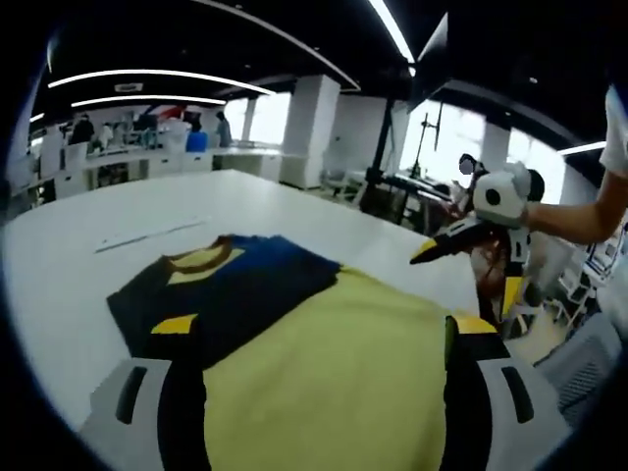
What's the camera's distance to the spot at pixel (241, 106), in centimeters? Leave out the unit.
522.2
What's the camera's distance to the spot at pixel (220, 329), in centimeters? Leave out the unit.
18.0
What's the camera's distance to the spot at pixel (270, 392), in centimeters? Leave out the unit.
13.4
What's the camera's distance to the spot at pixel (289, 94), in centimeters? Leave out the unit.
464.6
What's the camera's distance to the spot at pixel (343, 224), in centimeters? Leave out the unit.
56.6
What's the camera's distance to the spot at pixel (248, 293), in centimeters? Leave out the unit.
24.2
